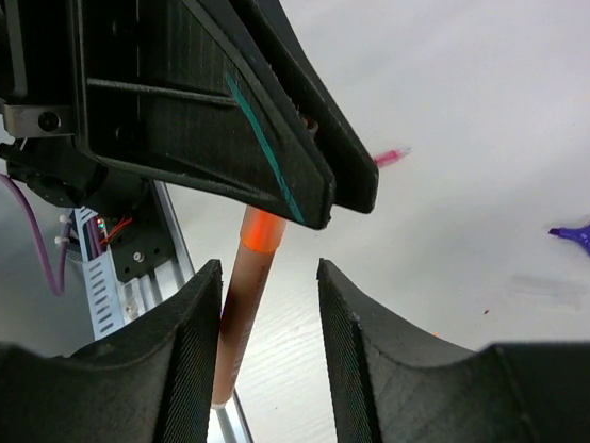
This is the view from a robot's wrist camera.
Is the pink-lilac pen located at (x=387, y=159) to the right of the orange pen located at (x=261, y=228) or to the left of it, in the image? right
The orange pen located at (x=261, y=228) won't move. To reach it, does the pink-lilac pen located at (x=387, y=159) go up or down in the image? down
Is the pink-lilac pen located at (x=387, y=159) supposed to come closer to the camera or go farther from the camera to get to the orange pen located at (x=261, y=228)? closer
